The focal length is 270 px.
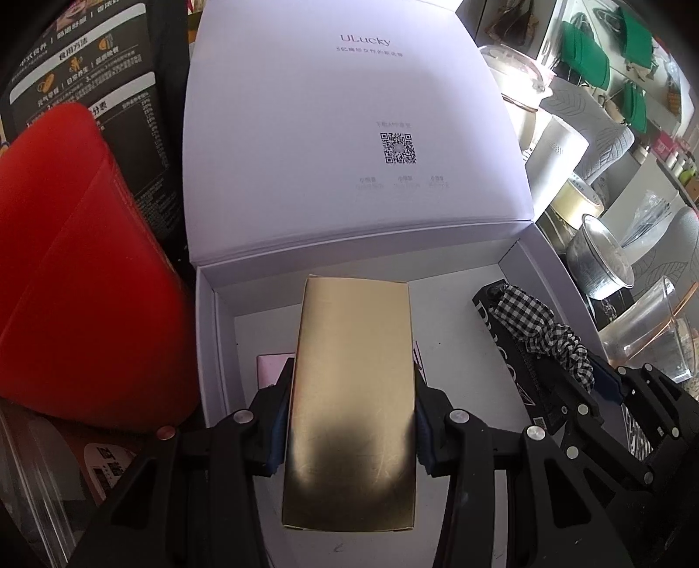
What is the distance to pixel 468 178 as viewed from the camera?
0.14 m

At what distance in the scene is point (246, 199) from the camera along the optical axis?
0.11 m

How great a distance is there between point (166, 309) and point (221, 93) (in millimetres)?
113

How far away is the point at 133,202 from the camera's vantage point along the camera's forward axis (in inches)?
2.77

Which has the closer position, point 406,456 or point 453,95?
point 406,456

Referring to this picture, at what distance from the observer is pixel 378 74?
0.12 meters

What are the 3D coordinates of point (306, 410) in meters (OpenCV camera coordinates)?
(-0.014, 0.038, 0.083)

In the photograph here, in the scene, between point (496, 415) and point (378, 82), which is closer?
point (378, 82)

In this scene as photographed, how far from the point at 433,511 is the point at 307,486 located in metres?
0.10

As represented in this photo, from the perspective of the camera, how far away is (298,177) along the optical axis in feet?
0.38

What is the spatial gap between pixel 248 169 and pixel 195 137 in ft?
0.12

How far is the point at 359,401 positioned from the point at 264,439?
3.4cm

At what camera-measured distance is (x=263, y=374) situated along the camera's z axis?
12.7 cm

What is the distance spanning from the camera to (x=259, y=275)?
5.04 inches

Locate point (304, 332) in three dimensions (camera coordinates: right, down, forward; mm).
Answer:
(-16, 14, 98)

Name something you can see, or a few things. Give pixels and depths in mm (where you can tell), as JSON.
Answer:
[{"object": "red container", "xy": [78, 262]}, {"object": "open lavender gift box", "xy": [205, 328], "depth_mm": 102}, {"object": "gold box", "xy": [354, 332], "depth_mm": 100}]

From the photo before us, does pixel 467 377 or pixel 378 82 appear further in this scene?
pixel 467 377

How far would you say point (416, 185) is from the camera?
13.0 centimetres
